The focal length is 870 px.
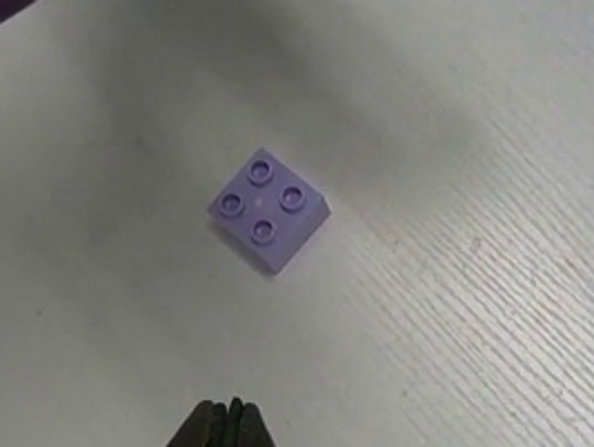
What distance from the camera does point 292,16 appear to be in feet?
1.192

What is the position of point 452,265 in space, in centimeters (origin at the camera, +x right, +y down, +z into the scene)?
(5.7, 1.6, 32.1)

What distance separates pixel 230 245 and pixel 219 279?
1.4cm

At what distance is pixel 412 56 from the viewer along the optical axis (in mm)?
349

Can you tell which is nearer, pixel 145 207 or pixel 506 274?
pixel 506 274

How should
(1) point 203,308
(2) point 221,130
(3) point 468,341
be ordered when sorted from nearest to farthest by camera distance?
(3) point 468,341
(1) point 203,308
(2) point 221,130

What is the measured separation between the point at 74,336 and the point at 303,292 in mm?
93

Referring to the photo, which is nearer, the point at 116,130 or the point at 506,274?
the point at 506,274

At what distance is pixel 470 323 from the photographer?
1.028ft

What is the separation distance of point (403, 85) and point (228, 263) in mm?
96

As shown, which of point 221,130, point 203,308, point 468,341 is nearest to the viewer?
point 468,341

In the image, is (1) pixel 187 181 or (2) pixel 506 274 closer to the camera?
(2) pixel 506 274

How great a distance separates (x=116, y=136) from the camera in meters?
0.362

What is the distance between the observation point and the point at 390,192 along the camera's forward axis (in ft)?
1.094

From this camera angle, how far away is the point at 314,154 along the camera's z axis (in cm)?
34.4

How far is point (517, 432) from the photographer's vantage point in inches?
11.77

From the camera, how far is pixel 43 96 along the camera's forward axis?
0.374 m

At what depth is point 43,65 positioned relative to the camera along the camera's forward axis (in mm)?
378

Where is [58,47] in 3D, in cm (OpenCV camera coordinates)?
(-10.2, -7.4, 38.0)

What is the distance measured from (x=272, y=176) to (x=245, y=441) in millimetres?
206

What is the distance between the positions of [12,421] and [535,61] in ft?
0.800

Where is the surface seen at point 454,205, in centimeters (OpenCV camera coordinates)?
(5.8, -0.6, 32.8)

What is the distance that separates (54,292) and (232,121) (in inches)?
3.89
